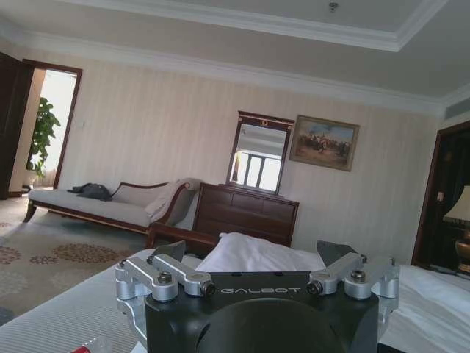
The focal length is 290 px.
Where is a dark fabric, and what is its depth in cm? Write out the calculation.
Pixel: (90, 190)
Edge pixels: (72, 187), (110, 194)
Span in the image = sqrt((110 - 72)^2 + (194 - 187)^2) = 39 px
Real span: about 47.9 cm
Depth = focal length * real span / span in the image = 290 * 47.9 / 39 = 356.2 cm
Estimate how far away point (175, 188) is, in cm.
311.4
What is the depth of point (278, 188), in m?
3.645
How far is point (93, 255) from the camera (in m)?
2.679
